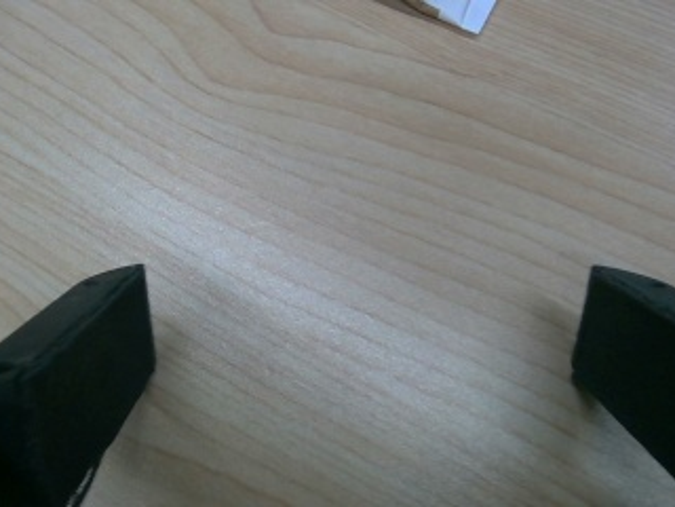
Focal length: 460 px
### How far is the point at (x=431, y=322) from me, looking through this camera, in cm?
Approximately 10.3 centimetres

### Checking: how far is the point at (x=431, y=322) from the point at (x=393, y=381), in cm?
Approximately 1.6 centimetres

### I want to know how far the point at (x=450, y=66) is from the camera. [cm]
Approximately 13.2 centimetres

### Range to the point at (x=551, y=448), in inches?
Approximately 3.7 inches

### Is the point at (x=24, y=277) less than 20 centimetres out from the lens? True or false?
True

